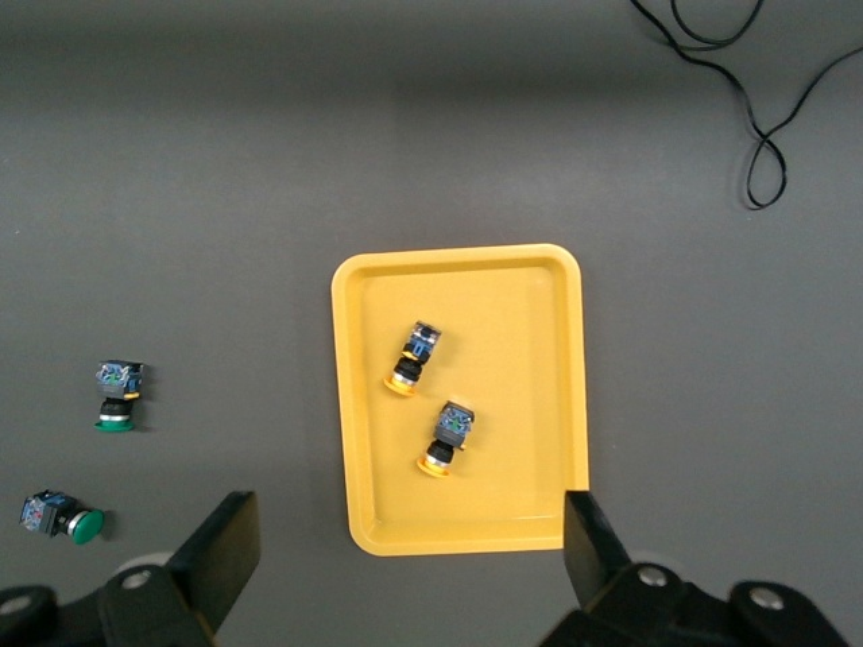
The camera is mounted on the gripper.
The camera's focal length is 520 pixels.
Prompt: Would the yellow tray make it through a 60 cm-wide passage?
A: Yes
B: No
Response: A

Prompt: depth from camera for the yellow tray
A: 91.6 cm
B: 37.5 cm
C: 58.6 cm
Response: C

